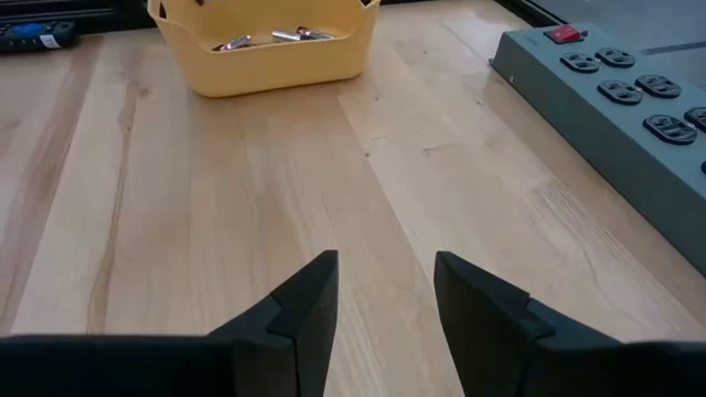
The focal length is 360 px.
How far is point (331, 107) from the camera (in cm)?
33.7
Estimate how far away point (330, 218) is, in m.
0.25
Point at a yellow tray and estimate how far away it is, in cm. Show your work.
Location: (278, 65)
Endpoints: (172, 48), (367, 48)
Span in the image = 367 - 172 = 195 px
Real span ~ 17.2 cm
Depth = focal length * real span / span in the image = 360 * 17.2 / 195 = 31.8 cm
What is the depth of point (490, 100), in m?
0.35
